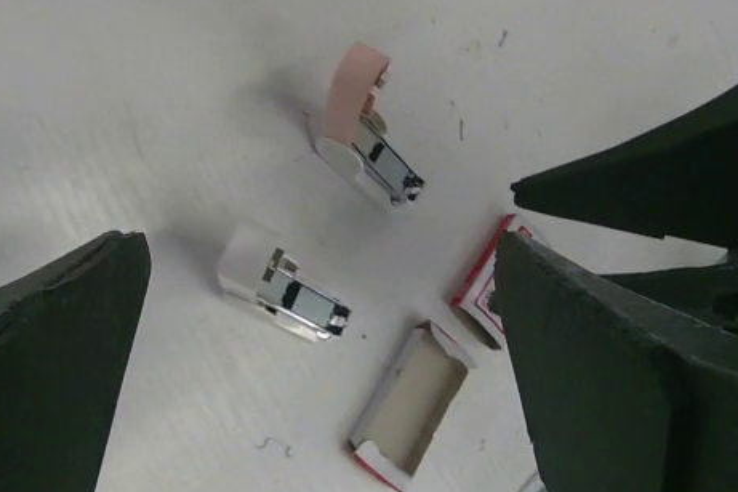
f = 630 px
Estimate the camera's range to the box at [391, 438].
~0.312 m
